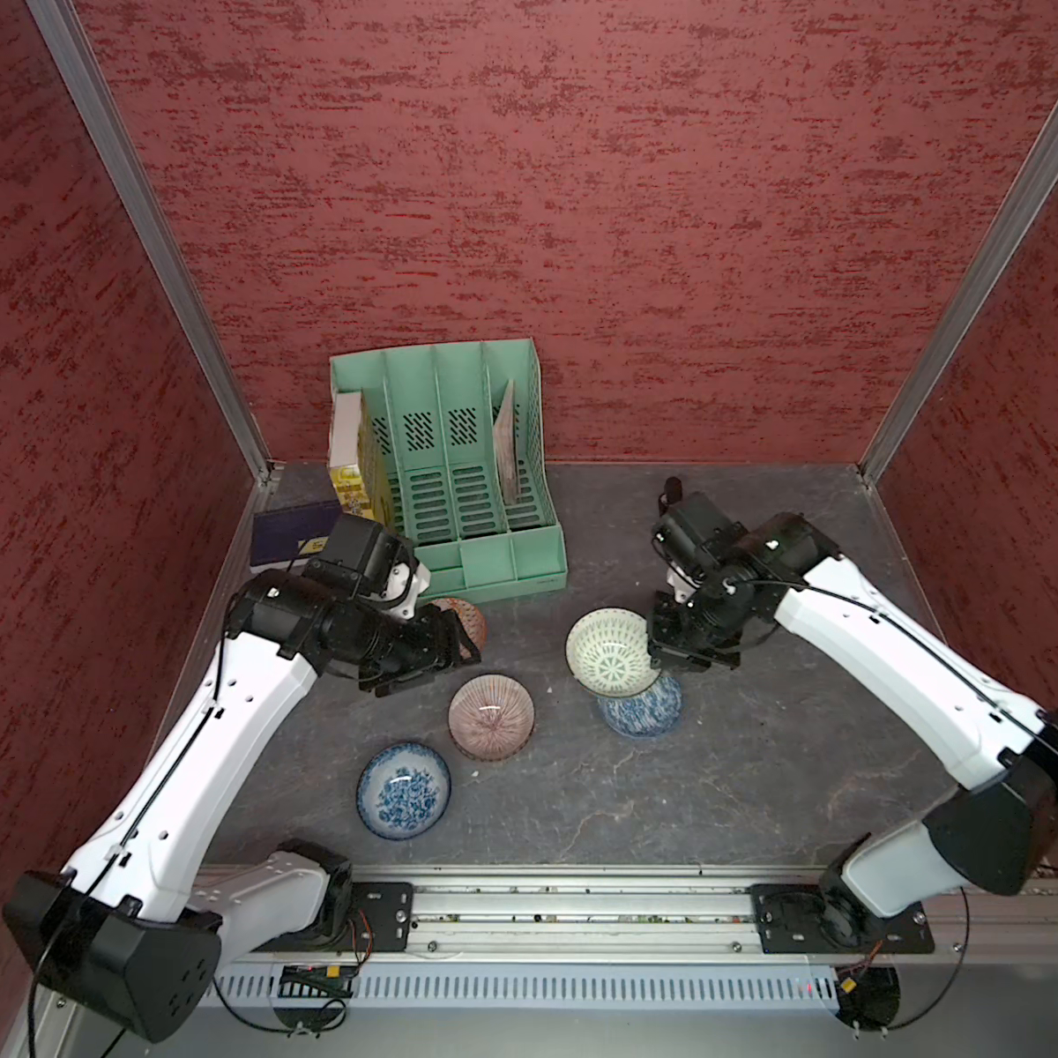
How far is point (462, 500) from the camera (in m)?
1.173
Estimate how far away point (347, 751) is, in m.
0.885
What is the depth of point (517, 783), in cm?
86.1
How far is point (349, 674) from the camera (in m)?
0.605
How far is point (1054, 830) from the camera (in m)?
0.459
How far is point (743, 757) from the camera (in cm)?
88.0
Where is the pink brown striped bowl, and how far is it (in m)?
(491, 715), 0.889 m
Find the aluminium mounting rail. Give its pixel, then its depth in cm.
(465, 920), 76.7 cm
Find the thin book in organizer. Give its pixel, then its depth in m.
(509, 462), 1.125 m
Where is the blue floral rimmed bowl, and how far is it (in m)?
(404, 790), 0.839 m
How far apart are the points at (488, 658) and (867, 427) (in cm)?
82.6
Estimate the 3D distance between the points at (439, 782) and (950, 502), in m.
0.910
